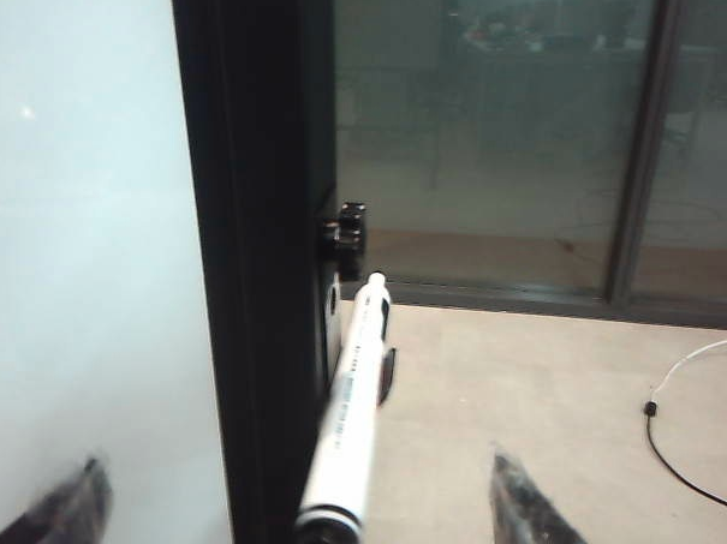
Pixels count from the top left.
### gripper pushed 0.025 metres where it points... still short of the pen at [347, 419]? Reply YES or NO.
YES.

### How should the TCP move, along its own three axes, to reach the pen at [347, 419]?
Right 0.008 metres, down 0.034 metres and forward 0.041 metres.

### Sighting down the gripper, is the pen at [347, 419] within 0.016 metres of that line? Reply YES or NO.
NO.

